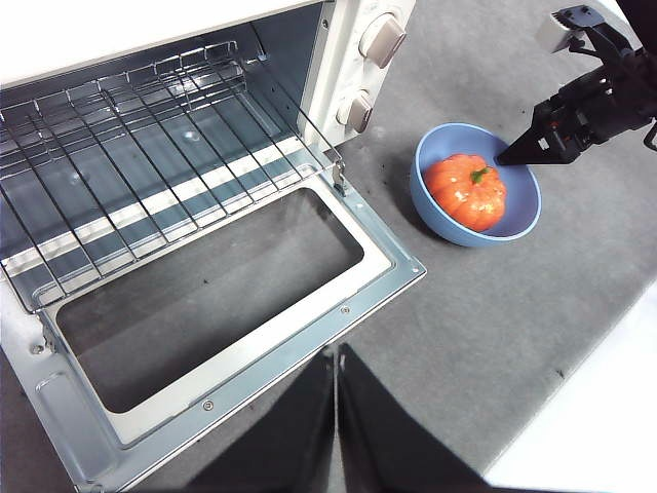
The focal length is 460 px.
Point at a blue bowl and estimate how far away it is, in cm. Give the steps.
Pixel: (448, 139)
Edge pixels: (411, 184), (537, 184)
Span in the image = 537 - 411 = 126 px
Real span ≈ 13.0 cm
Distance from the camera = focal length * real span / span in the image = 460 * 13.0 / 126 = 47.5 cm
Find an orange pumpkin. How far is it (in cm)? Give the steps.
Pixel: (466, 187)
Edge pixels: (446, 159), (495, 223)
Span in the image = sqrt((495 - 446)^2 + (223 - 159)^2) = 81 px
Real span ≈ 8.2 cm
Distance from the camera = focal length * real span / span in the image = 460 * 8.2 / 81 = 46.6 cm
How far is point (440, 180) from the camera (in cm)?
46.8
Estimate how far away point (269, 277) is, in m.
0.409
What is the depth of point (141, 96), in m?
0.449
